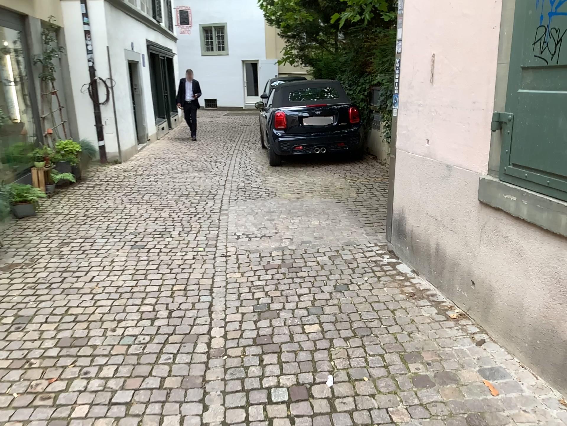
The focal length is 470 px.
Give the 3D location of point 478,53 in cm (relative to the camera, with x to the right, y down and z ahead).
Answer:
(111, -88, 261)

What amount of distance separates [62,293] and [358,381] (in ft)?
7.36

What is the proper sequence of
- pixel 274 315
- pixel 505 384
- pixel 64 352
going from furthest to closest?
1. pixel 274 315
2. pixel 64 352
3. pixel 505 384

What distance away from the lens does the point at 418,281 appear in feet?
11.2

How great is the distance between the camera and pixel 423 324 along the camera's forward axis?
9.34 feet

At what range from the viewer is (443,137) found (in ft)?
10.1

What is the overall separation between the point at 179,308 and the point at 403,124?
214cm

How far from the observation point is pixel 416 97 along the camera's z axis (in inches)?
131

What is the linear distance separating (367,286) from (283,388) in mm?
1288

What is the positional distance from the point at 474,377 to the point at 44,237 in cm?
406

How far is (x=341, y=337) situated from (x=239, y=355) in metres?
0.60

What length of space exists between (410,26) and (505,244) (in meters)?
1.76

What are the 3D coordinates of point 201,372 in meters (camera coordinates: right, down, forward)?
(-0.40, 0.83, 2.47)

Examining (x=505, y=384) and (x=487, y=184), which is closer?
(x=505, y=384)

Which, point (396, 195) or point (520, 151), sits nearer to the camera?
point (520, 151)

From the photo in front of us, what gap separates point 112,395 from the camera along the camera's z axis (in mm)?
2297

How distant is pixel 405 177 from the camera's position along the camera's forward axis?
3635 mm

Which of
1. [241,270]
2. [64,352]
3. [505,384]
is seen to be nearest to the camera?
[505,384]

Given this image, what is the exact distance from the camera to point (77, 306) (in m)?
3.20

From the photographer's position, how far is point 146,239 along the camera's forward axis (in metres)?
4.55

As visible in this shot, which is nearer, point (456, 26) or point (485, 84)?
point (485, 84)

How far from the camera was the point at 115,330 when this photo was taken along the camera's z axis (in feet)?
9.49

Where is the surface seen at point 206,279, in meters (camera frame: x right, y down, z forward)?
(-0.56, 0.51, 3.63)
